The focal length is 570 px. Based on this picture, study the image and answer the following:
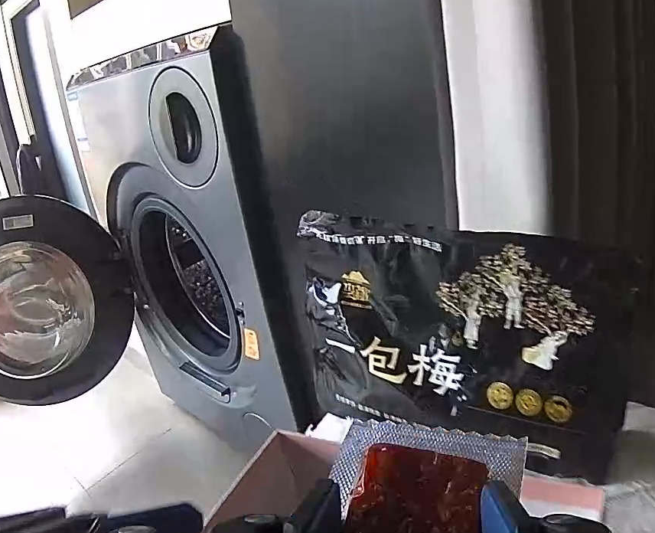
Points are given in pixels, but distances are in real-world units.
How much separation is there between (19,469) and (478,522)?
4.943 ft

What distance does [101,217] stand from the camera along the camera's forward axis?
3.947 ft

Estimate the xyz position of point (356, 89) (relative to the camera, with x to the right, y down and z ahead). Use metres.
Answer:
(0.026, -0.182, 0.566)

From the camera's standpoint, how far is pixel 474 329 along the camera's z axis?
0.353 meters

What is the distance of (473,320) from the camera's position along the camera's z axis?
351 millimetres

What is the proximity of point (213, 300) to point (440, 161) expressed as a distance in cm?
78.4

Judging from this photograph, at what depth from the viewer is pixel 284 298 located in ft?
2.795

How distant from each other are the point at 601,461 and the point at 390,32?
40.3 cm

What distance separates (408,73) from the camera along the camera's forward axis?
50.2cm

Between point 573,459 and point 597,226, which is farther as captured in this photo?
point 597,226

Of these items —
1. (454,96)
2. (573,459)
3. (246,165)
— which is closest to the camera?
(573,459)

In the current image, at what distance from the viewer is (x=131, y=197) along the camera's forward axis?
3.425 ft

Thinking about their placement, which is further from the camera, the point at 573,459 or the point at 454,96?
the point at 454,96

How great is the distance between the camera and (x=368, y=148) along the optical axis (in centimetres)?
59.0

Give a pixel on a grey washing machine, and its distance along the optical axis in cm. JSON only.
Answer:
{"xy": [187, 268], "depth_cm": 123.0}

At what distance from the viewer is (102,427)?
1377 millimetres

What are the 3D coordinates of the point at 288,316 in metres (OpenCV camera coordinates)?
(-0.059, 0.075, 0.866)

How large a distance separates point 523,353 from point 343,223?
143mm
